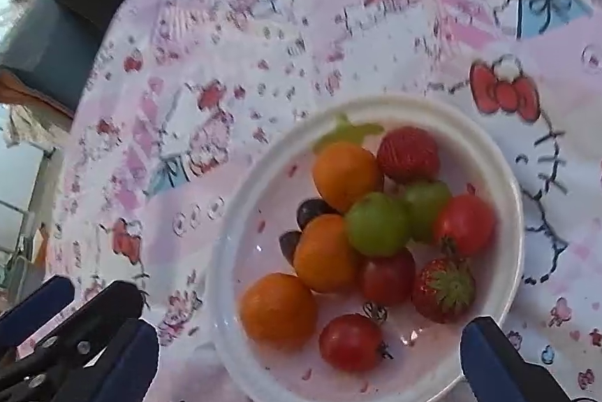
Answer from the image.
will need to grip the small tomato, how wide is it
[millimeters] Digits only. 34
